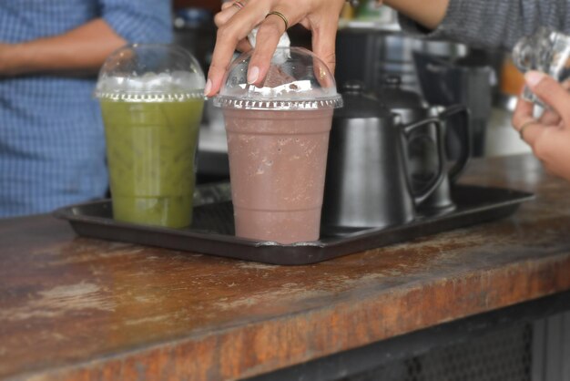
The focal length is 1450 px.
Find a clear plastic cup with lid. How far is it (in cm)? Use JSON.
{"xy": [278, 144], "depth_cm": 112.3}
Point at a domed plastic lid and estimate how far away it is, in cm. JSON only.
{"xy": [281, 84], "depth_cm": 111.8}
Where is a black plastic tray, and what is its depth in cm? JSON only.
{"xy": [327, 246], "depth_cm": 113.1}
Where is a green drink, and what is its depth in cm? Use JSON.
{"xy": [151, 131], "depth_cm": 123.0}
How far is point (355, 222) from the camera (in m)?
1.217
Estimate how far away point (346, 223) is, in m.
1.219
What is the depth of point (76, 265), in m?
1.136
